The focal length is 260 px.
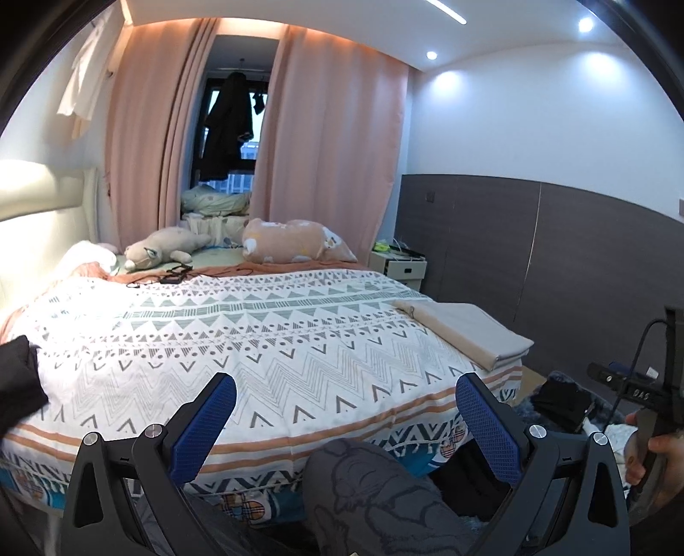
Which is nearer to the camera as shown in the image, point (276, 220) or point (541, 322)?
point (541, 322)

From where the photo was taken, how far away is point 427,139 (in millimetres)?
2026

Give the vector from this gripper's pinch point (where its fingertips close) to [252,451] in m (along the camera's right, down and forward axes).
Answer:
(-0.139, 0.201, 0.207)

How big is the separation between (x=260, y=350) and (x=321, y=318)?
0.262m

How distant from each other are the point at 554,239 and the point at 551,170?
0.442 metres

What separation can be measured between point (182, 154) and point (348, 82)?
1.452 metres

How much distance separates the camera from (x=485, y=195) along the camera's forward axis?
5.171 feet

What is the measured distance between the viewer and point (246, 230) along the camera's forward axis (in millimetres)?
1500

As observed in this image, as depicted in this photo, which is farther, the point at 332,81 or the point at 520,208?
the point at 332,81

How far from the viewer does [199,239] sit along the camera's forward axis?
1540 mm

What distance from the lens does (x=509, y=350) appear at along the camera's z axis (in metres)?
0.647

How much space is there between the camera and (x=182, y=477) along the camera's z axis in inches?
2.34

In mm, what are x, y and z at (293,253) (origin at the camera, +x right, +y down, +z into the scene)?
(-281, -245, 1437)

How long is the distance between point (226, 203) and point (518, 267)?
7.207 feet

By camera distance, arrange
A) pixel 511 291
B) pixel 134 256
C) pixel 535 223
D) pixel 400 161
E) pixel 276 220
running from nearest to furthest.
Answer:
1. pixel 134 256
2. pixel 535 223
3. pixel 511 291
4. pixel 276 220
5. pixel 400 161

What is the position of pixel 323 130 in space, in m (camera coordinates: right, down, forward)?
(-0.160, -1.362, 1.823)

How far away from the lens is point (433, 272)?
2134 mm

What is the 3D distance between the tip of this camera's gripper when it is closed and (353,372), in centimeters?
44.8

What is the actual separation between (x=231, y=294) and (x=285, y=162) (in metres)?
1.327

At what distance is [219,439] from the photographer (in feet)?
1.062

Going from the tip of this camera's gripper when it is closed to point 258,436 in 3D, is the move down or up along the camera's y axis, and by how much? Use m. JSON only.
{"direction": "down", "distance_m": 0.182}

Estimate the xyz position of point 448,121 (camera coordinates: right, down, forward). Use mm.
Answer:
(905, -1516, 1759)

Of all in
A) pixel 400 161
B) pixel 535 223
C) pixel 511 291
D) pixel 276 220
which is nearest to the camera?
pixel 535 223

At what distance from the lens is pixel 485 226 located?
5.306ft

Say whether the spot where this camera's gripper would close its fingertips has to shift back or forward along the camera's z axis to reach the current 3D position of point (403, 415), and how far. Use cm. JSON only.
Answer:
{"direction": "forward", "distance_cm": 35.7}

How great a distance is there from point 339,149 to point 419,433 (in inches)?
80.73

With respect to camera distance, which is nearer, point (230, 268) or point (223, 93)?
point (230, 268)
